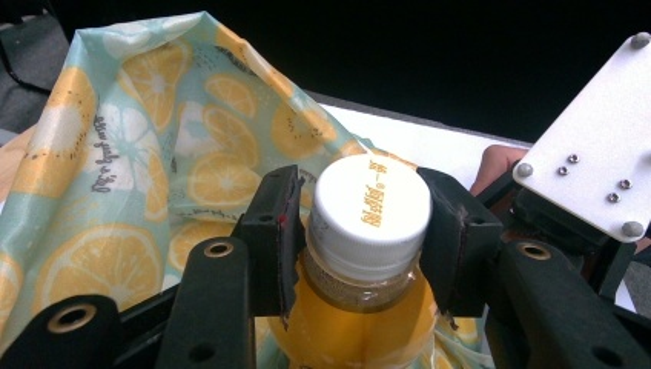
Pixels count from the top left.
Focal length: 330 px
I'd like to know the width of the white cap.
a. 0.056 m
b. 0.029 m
b
